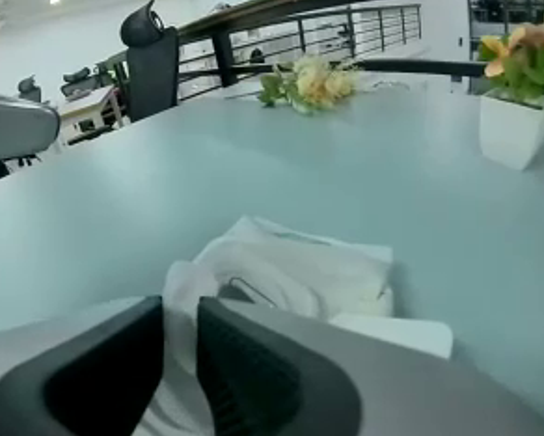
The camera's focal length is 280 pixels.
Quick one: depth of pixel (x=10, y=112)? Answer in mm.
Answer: Roughly 89 millimeters.
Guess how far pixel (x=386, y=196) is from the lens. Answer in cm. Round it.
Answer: It's about 26 centimeters away.
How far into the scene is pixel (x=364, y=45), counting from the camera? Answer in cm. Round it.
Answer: Depth: 434 centimeters.
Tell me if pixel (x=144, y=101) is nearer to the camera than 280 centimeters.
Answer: yes
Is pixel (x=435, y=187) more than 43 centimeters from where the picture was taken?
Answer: no
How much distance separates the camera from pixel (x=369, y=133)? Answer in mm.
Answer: It's roughly 380 millimeters from the lens.
